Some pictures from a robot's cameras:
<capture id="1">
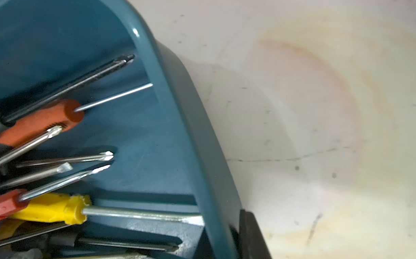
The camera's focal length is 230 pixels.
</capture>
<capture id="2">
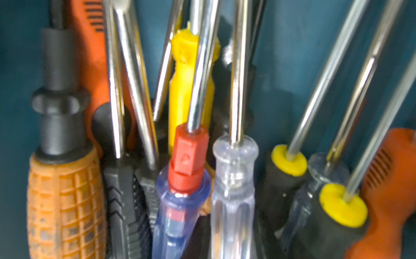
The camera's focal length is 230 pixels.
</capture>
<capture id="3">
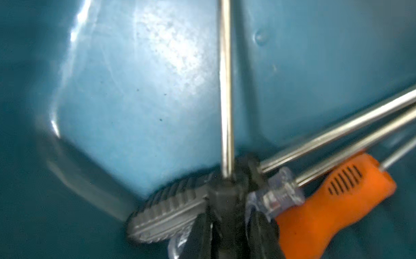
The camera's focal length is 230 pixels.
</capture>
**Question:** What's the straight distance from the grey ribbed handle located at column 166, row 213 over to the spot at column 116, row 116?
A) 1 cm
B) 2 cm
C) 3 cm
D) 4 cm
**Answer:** D

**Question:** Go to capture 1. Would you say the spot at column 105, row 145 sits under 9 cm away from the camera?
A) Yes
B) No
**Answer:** B

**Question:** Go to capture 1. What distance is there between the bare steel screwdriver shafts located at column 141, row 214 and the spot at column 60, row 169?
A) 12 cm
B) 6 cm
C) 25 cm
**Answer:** B

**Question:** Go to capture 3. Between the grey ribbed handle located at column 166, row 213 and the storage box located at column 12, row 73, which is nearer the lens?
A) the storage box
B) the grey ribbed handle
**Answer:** A

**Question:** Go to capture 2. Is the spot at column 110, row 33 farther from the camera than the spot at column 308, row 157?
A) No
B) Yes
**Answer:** A

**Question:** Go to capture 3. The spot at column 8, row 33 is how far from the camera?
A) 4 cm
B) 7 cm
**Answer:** B

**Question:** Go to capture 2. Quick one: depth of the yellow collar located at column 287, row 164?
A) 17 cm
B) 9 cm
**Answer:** B

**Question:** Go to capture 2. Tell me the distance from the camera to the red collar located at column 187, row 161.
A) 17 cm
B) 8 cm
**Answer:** B

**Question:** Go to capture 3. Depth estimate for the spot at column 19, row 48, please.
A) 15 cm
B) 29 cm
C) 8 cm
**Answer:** C

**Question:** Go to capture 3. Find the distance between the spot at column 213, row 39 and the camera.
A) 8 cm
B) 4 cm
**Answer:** A

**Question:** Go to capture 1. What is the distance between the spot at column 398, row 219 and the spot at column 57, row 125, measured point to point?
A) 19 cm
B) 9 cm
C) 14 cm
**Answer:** A

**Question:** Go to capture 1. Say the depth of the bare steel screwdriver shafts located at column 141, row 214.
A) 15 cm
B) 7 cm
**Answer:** A

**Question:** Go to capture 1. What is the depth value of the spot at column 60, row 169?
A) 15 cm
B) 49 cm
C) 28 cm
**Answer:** A

